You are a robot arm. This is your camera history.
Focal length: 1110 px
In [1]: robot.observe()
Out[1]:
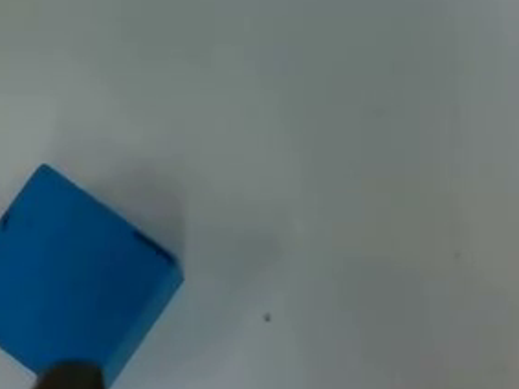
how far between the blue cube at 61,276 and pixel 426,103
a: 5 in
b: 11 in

a

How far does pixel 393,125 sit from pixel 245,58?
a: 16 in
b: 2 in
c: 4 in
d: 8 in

b

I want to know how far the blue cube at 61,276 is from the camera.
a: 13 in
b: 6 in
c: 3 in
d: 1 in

a

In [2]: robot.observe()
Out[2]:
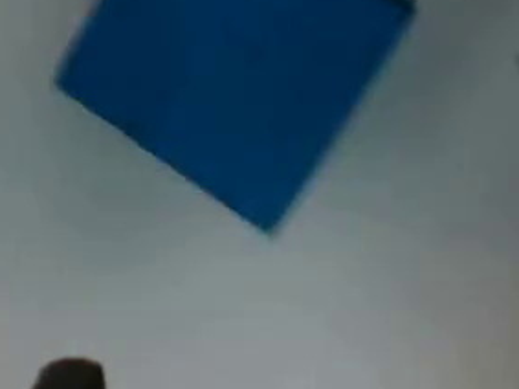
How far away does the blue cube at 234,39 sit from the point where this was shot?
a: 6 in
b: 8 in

b

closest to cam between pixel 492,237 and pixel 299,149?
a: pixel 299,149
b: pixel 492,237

a

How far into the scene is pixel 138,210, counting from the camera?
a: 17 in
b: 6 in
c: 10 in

c

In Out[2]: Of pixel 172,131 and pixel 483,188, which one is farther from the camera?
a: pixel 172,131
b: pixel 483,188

b

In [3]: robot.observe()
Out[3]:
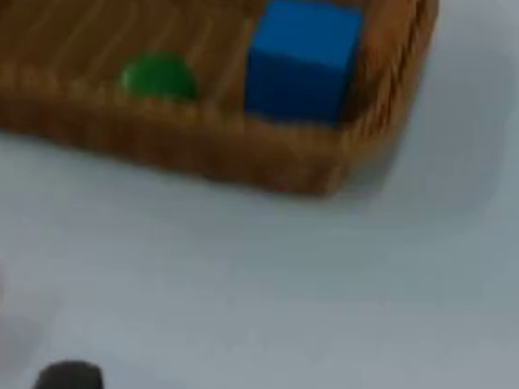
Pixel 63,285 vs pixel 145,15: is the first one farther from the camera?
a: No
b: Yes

a

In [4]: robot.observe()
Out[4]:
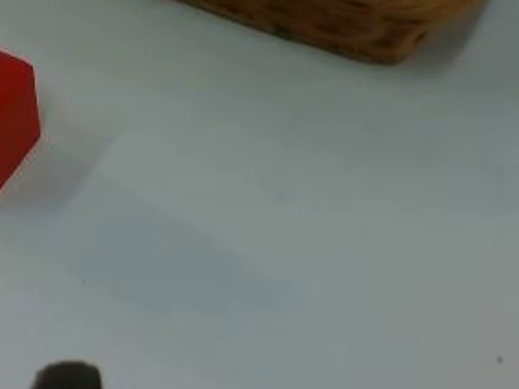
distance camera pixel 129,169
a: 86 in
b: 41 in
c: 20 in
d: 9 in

c

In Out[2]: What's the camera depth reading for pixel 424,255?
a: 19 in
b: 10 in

b

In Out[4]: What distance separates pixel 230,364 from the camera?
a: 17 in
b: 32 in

a

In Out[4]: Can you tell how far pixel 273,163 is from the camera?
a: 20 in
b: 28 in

a

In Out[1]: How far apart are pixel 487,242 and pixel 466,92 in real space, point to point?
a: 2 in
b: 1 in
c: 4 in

a

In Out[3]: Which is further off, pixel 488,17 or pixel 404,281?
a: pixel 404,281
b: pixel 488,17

b

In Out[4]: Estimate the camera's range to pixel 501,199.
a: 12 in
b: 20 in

b

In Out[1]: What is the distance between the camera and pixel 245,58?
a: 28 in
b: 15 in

b

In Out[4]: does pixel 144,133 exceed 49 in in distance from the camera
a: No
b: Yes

a

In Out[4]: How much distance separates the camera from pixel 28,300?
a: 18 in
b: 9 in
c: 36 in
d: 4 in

a

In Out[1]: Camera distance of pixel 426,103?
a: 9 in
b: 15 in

b

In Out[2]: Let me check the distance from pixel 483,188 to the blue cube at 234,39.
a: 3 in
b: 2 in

a

